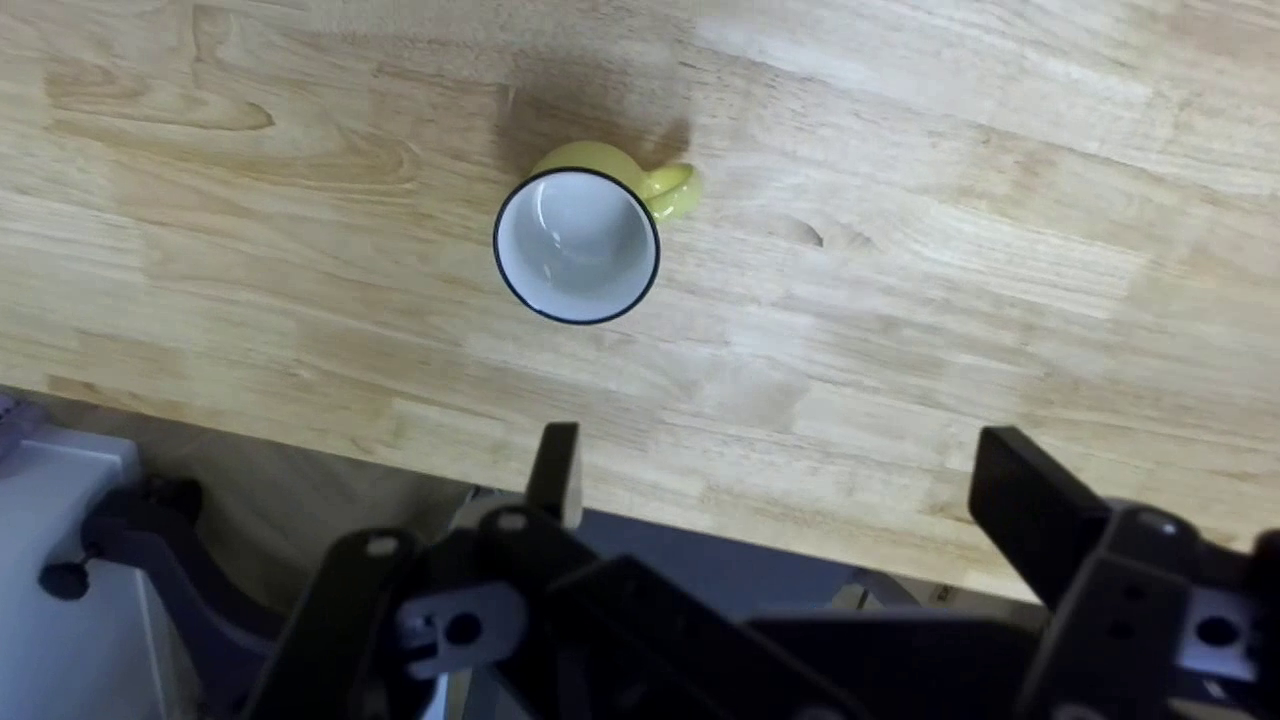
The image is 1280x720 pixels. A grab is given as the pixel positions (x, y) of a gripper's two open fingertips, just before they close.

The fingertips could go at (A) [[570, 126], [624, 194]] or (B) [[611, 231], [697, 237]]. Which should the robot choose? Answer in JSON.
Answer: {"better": "B", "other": "finger_hits_object"}

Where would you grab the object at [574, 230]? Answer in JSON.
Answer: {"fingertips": [[592, 201], [604, 117]]}

